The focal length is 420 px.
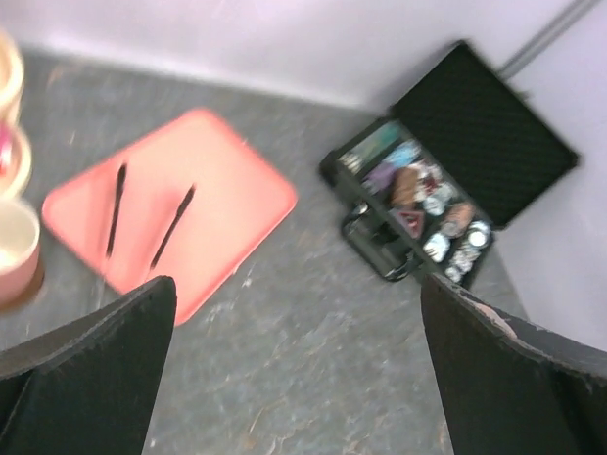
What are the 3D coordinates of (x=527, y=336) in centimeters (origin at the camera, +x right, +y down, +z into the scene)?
(4.8, 2.3, 9.0)

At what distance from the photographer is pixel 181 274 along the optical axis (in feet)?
1.766

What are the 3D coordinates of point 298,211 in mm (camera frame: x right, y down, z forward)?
(-9, -25, 686)

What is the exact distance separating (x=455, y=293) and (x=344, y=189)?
1.990ft

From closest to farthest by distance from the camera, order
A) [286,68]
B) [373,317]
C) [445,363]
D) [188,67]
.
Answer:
[445,363] → [373,317] → [188,67] → [286,68]

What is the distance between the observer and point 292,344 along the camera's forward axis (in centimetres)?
56.8

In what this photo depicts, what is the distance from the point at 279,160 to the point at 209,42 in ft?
0.735

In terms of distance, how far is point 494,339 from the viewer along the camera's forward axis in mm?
91

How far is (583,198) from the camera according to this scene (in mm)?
800

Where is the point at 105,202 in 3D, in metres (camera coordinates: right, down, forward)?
(-0.253, -0.032, 0.536)

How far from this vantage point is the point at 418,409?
612 mm

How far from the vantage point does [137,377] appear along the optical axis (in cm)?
11.4

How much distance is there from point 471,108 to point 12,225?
0.773m

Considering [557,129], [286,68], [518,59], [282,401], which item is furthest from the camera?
[518,59]

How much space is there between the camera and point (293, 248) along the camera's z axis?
0.645 metres

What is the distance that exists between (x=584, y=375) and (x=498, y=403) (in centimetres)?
3.0

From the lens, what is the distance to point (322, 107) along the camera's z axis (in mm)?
850

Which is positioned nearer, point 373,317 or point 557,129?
point 373,317

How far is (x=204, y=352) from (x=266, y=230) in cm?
20.3

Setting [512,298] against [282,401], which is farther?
[512,298]

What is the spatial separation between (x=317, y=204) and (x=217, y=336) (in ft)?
0.941

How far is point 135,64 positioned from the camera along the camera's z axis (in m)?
0.672

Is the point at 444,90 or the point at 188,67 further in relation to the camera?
the point at 444,90
